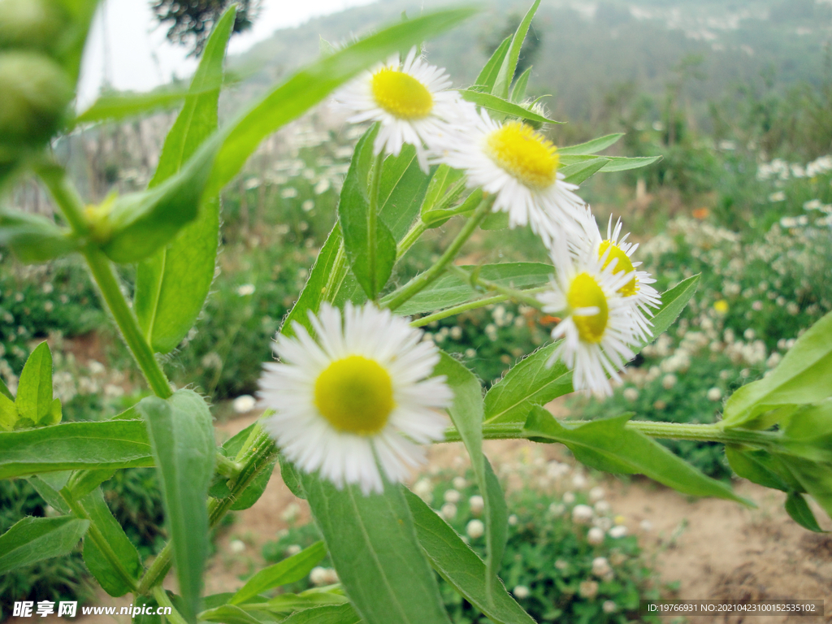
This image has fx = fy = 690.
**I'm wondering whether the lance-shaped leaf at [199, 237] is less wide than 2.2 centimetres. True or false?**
True

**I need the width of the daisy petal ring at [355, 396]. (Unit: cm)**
1.8 centimetres

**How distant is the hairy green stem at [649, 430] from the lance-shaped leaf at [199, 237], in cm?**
6.1 centimetres

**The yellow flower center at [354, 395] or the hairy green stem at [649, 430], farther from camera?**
The hairy green stem

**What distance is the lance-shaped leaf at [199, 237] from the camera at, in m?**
0.084 metres

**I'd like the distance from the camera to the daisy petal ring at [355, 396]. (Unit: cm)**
6.6 centimetres

